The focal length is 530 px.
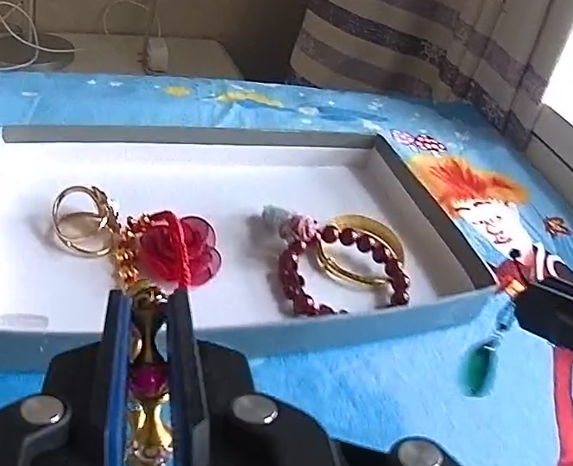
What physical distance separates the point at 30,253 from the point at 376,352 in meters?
0.204

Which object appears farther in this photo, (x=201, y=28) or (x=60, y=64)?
(x=201, y=28)

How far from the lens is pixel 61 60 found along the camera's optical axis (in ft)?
2.500

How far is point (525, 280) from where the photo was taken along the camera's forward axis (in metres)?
0.390

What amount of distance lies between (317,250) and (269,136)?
0.104 m

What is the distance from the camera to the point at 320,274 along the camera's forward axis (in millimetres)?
329

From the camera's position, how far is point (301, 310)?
0.965ft

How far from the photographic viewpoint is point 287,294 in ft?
0.990

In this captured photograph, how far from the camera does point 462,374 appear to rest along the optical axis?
302mm

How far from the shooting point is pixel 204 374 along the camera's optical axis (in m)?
0.090

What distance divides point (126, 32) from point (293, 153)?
26.12 inches

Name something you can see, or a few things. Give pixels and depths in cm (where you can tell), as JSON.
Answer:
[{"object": "gold bamboo-link bracelet", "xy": [147, 391]}, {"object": "green pendant", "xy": [480, 371], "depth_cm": 30.7}]

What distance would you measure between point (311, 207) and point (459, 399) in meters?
0.170

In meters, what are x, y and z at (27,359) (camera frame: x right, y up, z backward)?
(-0.112, -0.059, -0.213)

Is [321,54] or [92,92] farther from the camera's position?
[321,54]

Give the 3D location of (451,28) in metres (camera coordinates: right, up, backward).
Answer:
(0.258, 0.288, -0.722)

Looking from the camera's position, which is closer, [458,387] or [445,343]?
[458,387]

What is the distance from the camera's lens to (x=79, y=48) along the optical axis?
82.0 centimetres
